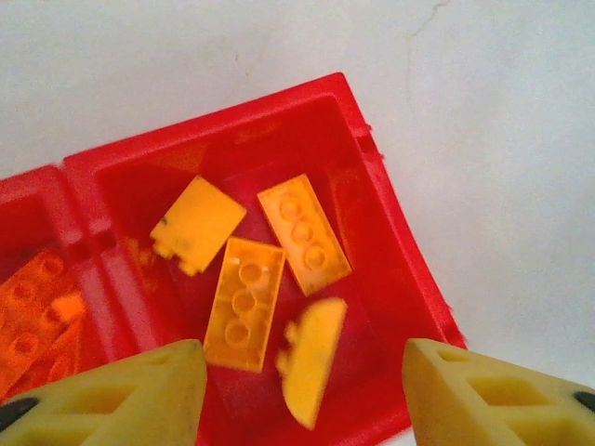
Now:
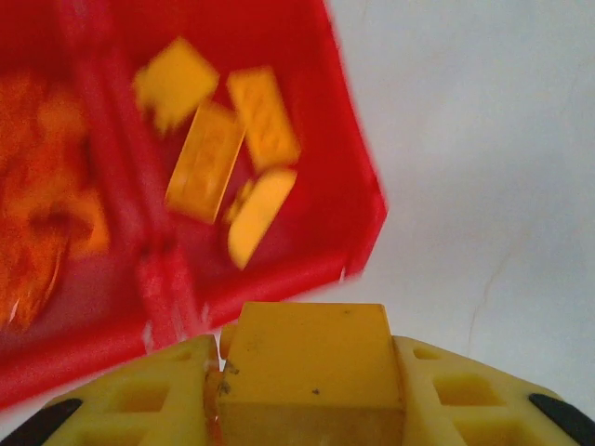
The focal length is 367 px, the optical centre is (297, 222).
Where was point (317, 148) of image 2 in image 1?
[371, 269]
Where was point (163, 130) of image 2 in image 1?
[193, 274]
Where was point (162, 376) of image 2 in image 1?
on the gripper
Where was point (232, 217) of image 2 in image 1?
[284, 369]
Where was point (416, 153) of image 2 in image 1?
[493, 228]
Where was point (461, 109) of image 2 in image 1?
[544, 160]
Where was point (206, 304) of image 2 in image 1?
out of view
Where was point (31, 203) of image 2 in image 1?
hidden
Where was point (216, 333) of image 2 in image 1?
out of view
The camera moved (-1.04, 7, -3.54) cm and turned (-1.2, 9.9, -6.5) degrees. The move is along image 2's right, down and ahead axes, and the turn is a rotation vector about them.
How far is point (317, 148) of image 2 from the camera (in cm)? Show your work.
Same point in image 1: (371, 269)
Lens distortion: small
Corrected for the turn = (371, 269) rotated by (1.2, -9.9, 6.5) degrees = (301, 265)
Disparity in y = 265 − 148 = 117 px
Pixels from centre = 265 − 222 = 43 px
Depth = (focal length × move down − pixels from centre × move ahead) ÷ disparity = (367 × 7 − 43 × (-3.54)) ÷ 117 = (2569 − (-152.22)) ÷ 117 = 2721.22 ÷ 117 = 23.3 cm
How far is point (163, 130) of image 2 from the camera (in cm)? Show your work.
Same point in image 1: (193, 274)
Lens distortion: small
Corrected for the turn = (193, 274) rotated by (1.2, -9.9, 6.5) degrees = (115, 253)
Disparity in y = 253 − 130 = 123 px
Pixels from centre = 253 − 222 = 31 px
Depth = (focal length × move down − pixels from centre × move ahead) ÷ disparity = (367 × 7 − 31 × (-3.54)) ÷ 123 = (2569 − (-109.74)) ÷ 123 = 2678.74 ÷ 123 = 21.8 cm
